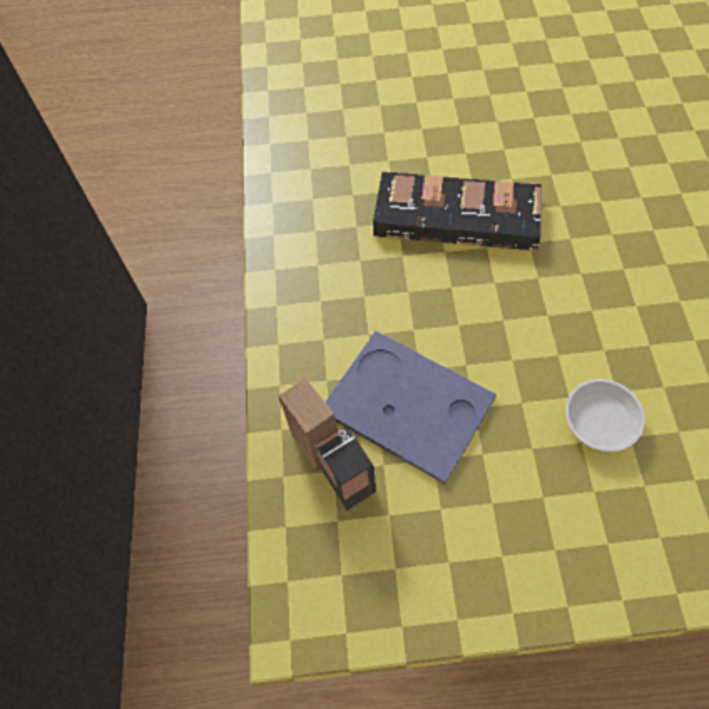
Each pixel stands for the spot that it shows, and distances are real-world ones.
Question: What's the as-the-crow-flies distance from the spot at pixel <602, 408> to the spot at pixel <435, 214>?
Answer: 0.266 m

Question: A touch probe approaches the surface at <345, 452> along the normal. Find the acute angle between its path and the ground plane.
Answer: 90 deg

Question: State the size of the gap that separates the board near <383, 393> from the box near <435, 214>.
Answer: 0.121 m

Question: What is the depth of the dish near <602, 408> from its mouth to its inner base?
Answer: 0.015 m

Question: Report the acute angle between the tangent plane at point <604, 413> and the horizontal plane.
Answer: 0 deg

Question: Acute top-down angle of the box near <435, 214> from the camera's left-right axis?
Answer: 9 deg

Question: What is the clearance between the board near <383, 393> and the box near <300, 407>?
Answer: 0.008 m

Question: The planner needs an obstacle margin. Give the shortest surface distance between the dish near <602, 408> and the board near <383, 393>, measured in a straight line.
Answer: 0.065 m

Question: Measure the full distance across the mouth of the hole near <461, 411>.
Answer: 0.025 m

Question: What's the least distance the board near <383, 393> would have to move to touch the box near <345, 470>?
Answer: 0.020 m

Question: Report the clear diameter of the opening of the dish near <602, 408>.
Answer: 0.067 m

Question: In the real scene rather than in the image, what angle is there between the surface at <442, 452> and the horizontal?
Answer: 0 deg

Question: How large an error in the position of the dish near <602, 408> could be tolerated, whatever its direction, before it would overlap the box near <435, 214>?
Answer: 0.166 m

